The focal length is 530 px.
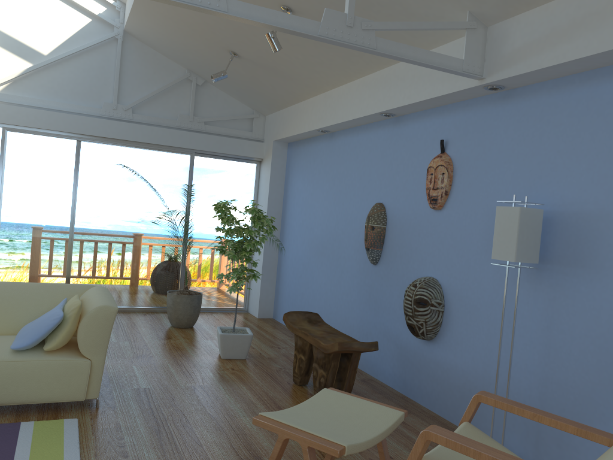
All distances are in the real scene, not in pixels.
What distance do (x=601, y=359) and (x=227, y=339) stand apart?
292 centimetres

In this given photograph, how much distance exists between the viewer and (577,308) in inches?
109

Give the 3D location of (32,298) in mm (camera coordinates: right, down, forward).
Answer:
(-1900, 474, 3675)

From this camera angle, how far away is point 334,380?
3.72 meters

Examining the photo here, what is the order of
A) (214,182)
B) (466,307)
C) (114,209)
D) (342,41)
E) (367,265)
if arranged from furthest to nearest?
(214,182) → (114,209) → (367,265) → (466,307) → (342,41)

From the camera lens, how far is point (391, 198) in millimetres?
4440

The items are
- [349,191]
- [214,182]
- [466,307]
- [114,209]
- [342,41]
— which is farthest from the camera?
[214,182]

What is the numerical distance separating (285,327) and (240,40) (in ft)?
10.4

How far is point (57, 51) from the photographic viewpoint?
19.2 feet

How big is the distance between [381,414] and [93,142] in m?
4.88

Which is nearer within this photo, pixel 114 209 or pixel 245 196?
pixel 114 209

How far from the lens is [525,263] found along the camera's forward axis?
3.11 m

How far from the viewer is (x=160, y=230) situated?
640cm

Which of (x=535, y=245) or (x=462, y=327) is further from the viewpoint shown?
(x=462, y=327)

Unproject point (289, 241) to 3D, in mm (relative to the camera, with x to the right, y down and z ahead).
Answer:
(-204, 133, 6354)

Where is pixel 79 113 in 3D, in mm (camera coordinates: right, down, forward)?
(-2534, -1302, 5938)

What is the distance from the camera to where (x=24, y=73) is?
18.7ft

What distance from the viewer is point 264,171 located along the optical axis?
675cm

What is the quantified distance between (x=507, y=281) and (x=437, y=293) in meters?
0.82

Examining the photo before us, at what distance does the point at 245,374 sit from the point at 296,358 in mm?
449

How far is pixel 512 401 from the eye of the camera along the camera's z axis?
224 cm

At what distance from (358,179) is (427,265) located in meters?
1.31

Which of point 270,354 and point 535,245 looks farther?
point 270,354
